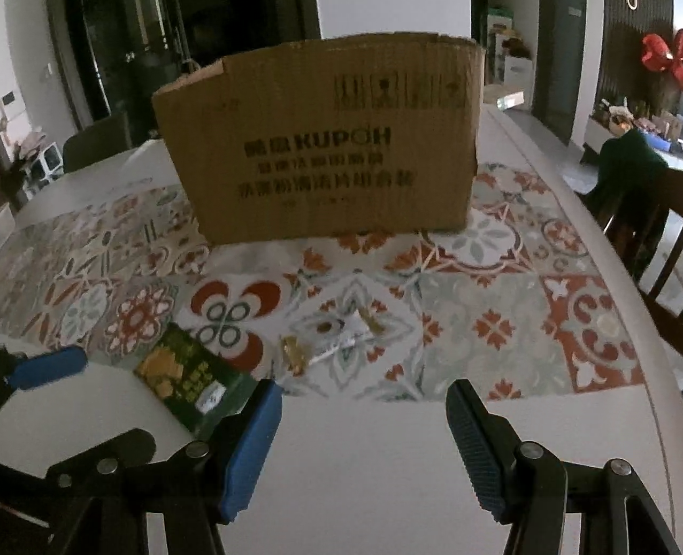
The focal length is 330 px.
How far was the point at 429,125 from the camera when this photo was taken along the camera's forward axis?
0.641 ft

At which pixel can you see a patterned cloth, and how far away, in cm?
(492, 323), 19.3 cm

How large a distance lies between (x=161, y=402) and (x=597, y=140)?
2.50m

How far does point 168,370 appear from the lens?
0.612 ft

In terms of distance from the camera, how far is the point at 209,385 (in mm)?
175

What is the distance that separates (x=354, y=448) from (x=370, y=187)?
0.18 metres

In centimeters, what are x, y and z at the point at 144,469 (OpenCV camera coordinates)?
(-5.5, 5.1, 6.6)

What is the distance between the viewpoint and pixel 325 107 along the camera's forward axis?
0.19 metres

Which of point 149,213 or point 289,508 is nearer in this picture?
point 289,508

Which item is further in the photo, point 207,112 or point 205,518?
point 207,112

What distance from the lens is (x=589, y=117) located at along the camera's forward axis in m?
1.62

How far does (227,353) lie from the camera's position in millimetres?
205

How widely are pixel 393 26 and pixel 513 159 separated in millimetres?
1075

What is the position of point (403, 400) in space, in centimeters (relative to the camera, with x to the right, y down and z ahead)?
(3.3, 6.6, 16.7)

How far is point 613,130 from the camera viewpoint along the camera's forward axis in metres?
1.36

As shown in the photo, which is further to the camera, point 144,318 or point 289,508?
point 144,318

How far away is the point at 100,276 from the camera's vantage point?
0.976ft

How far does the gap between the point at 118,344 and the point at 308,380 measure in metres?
0.17
